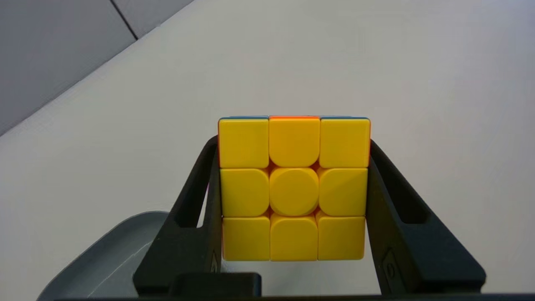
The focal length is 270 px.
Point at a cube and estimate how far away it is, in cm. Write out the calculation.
Location: (244, 181)
Opposite edges: (244, 168), (244, 216)
Apparent span = 216 - 168 = 48 px
Real span ≈ 2.0 cm
Depth = focal length × real span / apparent span = 270 × 2.0 / 48 = 11.2 cm
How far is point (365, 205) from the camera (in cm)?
11.2
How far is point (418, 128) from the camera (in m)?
0.251
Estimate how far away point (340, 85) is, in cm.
28.2
